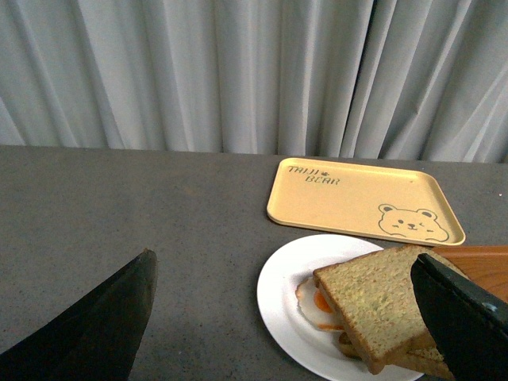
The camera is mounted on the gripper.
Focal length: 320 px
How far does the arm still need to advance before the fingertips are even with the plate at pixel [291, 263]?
231 millimetres or so.
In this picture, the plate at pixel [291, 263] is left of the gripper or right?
Going by the photo, right.
